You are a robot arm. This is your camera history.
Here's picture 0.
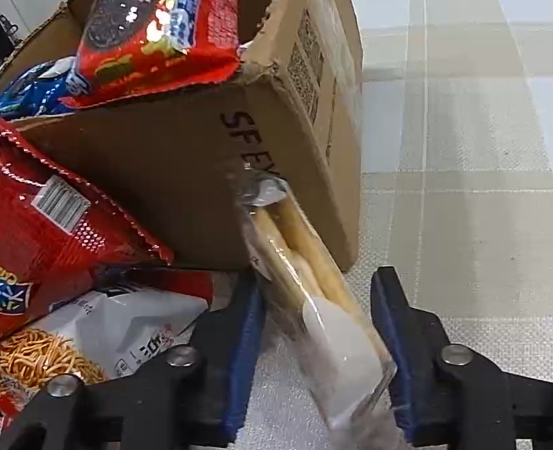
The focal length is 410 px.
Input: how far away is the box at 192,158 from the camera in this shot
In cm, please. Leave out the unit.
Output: 12.3
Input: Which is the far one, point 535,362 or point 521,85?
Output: point 521,85
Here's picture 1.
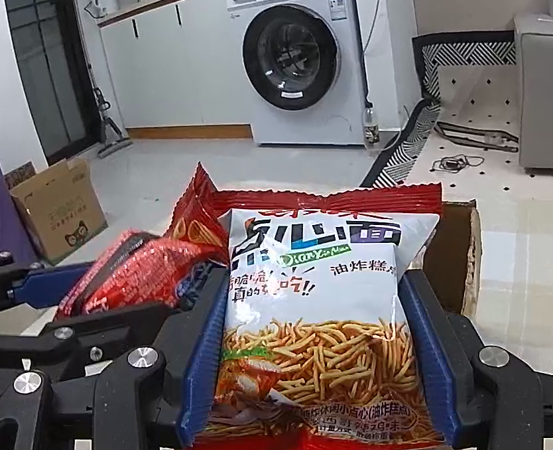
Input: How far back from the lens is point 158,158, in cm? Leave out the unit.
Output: 241.3
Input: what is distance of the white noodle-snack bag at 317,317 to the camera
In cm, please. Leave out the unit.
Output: 9.5
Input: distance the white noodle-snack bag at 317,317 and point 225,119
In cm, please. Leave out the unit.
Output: 236.5
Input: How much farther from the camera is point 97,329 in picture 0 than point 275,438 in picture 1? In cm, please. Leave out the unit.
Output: 3.7
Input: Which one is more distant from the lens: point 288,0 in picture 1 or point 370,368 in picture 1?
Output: point 288,0 in picture 1
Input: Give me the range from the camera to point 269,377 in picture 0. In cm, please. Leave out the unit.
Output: 14.9
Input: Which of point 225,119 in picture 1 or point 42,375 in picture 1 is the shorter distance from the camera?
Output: point 42,375 in picture 1
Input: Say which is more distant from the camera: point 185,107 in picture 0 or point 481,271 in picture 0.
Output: point 481,271 in picture 0
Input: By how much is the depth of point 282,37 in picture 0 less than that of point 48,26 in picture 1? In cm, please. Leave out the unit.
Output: 205.0
